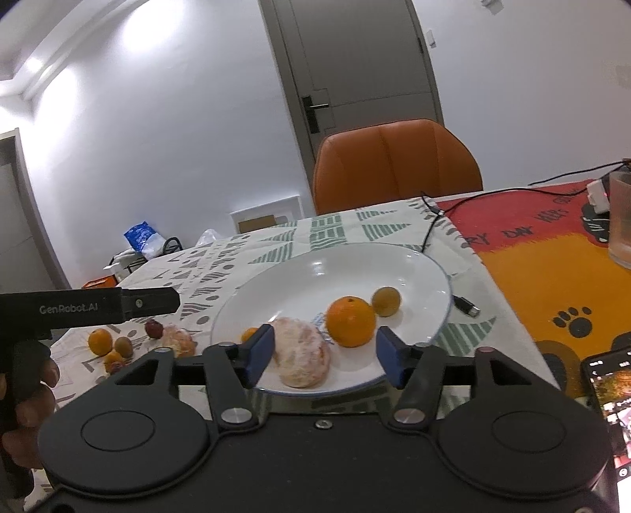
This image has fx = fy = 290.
In this image, the spot at pixel column 234, row 150 is behind the spot at pixel column 116, row 318 by roughly 1.51 m.
In this image, the spot at pixel column 401, row 109 is behind the spot at pixel column 450, row 368 by roughly 1.42 m.
Relative to the camera, the spot at pixel column 281, row 186 sits at a depth of 1.74 m.
The depth of the spot at pixel column 200, row 215 is 1.83 m.
The spot at pixel column 167, row 84 lies at roughly 1.44 m from the camera.
A straight line from the spot at pixel column 200, row 215 to the spot at pixel column 401, row 109 would be 1.43 m long.
